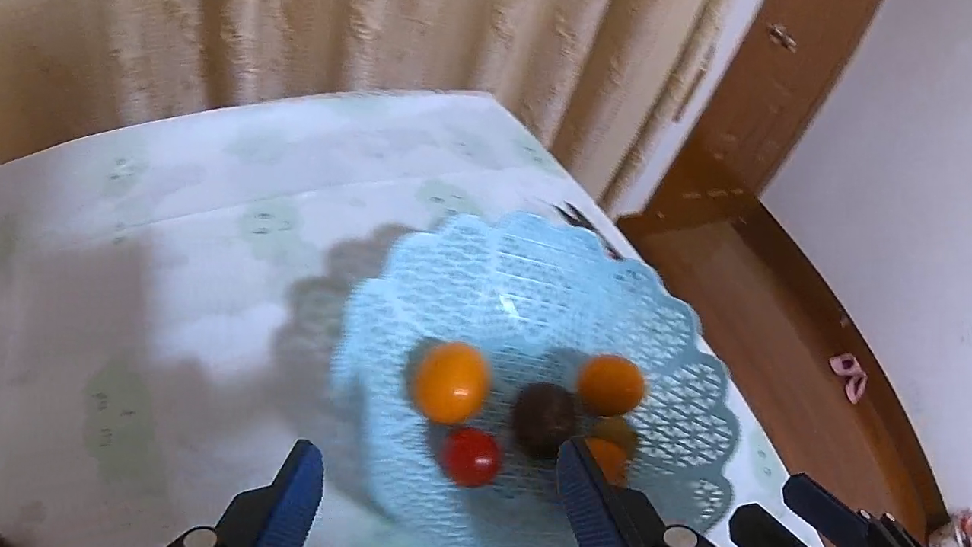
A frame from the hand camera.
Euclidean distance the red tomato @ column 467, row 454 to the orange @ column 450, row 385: 0.033 meters
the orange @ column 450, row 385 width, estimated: 0.036 meters
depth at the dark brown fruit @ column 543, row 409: 0.229 meters
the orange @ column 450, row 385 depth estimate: 0.221 meters
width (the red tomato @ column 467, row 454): 0.028 meters
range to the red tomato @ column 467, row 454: 0.211 meters
